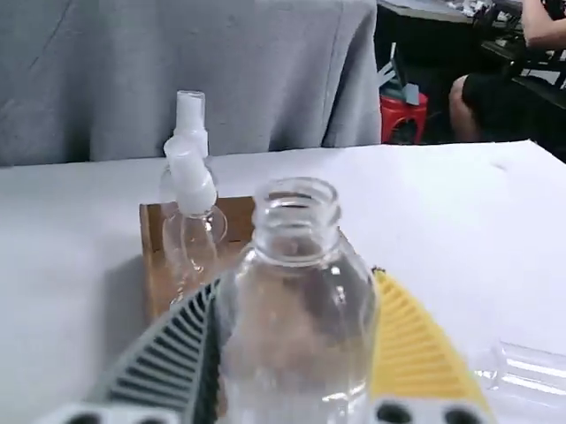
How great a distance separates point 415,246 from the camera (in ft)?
1.522

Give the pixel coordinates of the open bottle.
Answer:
(295, 362)

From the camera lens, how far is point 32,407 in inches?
10.46

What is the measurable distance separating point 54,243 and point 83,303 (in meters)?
0.094

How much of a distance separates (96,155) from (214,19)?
224mm

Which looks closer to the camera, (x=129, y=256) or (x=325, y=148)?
(x=129, y=256)

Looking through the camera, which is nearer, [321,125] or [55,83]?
[55,83]

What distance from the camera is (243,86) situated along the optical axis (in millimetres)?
515

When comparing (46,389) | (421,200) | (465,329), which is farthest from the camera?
(421,200)

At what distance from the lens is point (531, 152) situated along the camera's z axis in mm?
715

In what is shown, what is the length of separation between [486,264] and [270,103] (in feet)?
1.110

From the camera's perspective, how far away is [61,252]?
0.392 meters

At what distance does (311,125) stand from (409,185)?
16.7 centimetres

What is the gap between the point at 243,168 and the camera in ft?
1.820

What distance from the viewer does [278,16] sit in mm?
476

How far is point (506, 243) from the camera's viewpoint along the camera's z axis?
489 millimetres

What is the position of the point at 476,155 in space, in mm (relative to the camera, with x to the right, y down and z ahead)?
(325, -103, 676)

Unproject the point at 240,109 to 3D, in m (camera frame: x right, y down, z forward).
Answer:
(-0.058, -0.144, 0.536)
